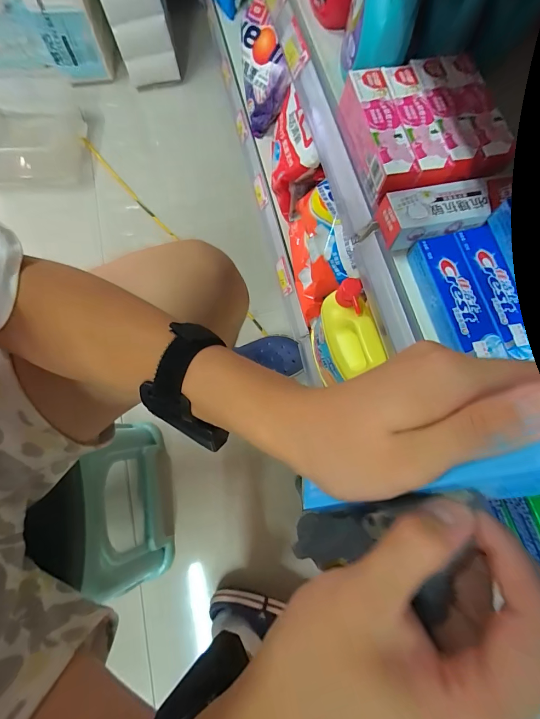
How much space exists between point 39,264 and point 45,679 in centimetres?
35.2

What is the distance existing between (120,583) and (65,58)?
1463mm

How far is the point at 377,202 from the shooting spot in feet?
1.192

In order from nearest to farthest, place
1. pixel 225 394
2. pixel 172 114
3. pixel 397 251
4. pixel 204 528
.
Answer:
1. pixel 225 394
2. pixel 397 251
3. pixel 204 528
4. pixel 172 114

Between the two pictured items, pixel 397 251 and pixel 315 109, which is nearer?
pixel 397 251

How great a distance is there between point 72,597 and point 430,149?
64.2 cm

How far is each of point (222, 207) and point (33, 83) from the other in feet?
2.486

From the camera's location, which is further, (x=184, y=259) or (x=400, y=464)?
(x=184, y=259)

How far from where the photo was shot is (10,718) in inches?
10.17

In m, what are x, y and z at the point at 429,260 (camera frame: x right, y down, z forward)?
(0.161, -0.100, 0.335)

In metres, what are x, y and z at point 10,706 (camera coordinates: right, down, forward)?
(-0.208, 0.278, 0.266)

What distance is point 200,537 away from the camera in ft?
2.545

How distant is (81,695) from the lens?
0.287m

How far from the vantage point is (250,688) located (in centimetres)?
15.8

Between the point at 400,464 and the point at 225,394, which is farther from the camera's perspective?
the point at 225,394

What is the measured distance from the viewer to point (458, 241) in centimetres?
34.0

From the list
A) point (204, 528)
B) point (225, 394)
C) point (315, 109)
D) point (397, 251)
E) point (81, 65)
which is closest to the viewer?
point (225, 394)

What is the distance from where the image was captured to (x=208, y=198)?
152.9cm

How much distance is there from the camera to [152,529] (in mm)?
678

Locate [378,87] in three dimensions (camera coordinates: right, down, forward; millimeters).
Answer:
(120, -301, 367)

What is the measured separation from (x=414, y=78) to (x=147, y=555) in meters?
0.840

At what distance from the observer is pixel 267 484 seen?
0.816 metres

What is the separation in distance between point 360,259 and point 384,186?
0.230m
